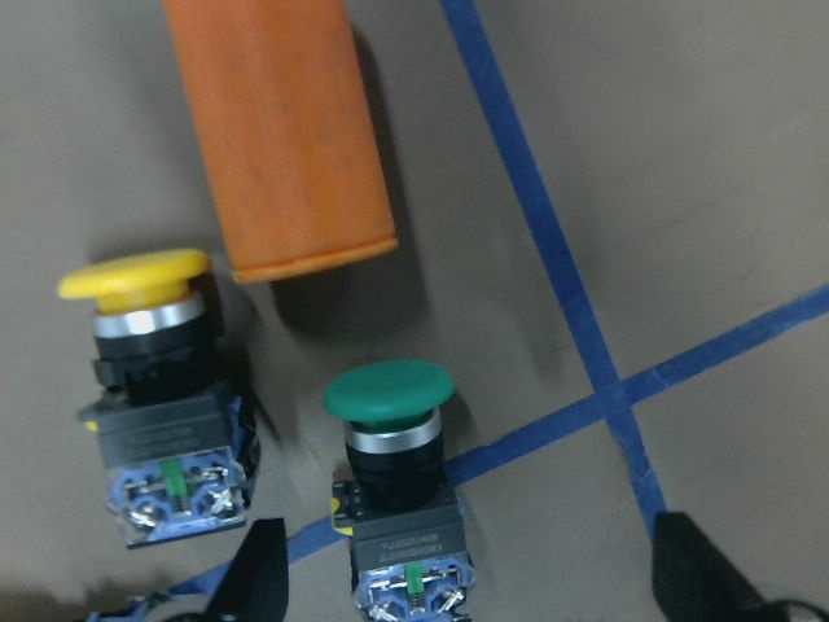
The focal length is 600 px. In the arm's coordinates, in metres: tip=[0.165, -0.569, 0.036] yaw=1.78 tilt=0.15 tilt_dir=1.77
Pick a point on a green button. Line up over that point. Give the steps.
Green button: pixel (394, 447)
Where the gripper would land: (450, 499)
Offset right in the image ≈ -0.017 m
Offset up in the image ≈ 0.019 m
Image right, in the arm's axes = (cos(yaw), sin(yaw)) = (cos(1.78), sin(1.78)) = (-0.208, 0.978)
Image up, in the arm's axes = (-sin(yaw), cos(yaw)) = (-0.978, -0.208)
Move = offset right × image right + offset up × image up = -0.017 × (-0.208, 0.978) + 0.019 × (-0.978, -0.208) = (-0.015, -0.021) m
Target = tip + move = (0.165, -0.569) + (-0.015, -0.021) = (0.150, -0.590) m
Length of the move = √((-0.015)² + (-0.021)²) = 0.026 m
Lined up before moving (within 0.02 m)? 0.026 ≥ 0.02, so no
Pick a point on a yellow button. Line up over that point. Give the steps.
Yellow button: pixel (150, 376)
Where the gripper would land: (450, 499)
Offset right in the image ≈ -0.082 m
Offset up in the image ≈ 0.042 m
Image right, in the arm's axes = (cos(yaw), sin(yaw)) = (cos(1.78), sin(1.78)) = (-0.208, 0.978)
Image up, in the arm's axes = (-sin(yaw), cos(yaw)) = (-0.978, -0.208)
Move = offset right × image right + offset up × image up = -0.082 × (-0.208, 0.978) + 0.042 × (-0.978, -0.208) = (-0.024, -0.089) m
Target = tip + move = (0.165, -0.569) + (-0.024, -0.089) = (0.141, -0.658) m
Length of the move = √((-0.024)² + (-0.089)²) = 0.092 m
Lined up before moving (within 0.02 m)? 0.092 ≥ 0.02, so no
